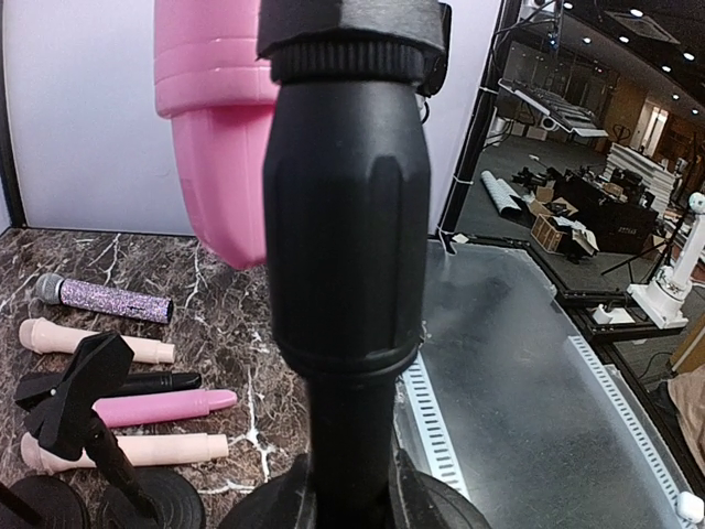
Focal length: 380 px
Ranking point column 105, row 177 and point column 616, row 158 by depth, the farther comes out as point column 616, row 158.
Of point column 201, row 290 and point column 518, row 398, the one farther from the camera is point column 201, row 290.
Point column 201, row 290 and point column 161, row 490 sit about 13 in from each other.
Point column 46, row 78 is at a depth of 21 in.
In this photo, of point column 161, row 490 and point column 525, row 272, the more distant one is point column 525, row 272.
